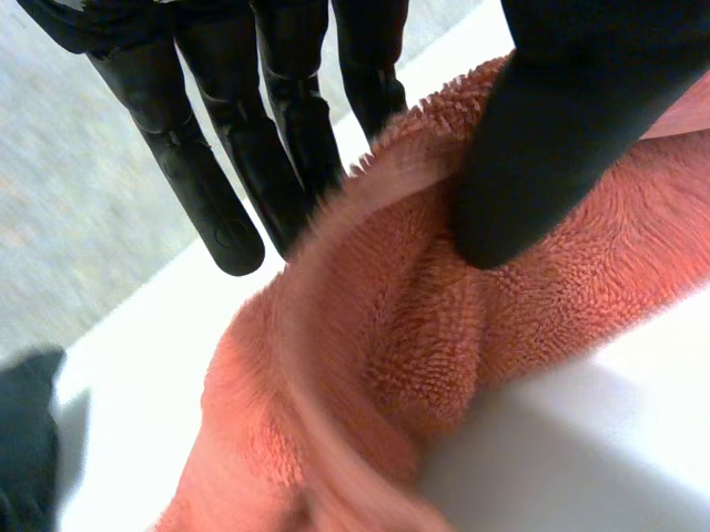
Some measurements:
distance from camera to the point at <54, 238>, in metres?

Approximately 0.540 m.

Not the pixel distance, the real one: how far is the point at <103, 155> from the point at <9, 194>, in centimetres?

Approximately 11.3 cm.

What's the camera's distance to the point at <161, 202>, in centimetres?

Approximately 59.1 cm.

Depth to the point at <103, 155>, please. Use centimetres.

Approximately 55.0 cm.

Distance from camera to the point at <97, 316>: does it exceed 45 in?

Nope.

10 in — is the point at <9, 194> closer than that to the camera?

Nope.

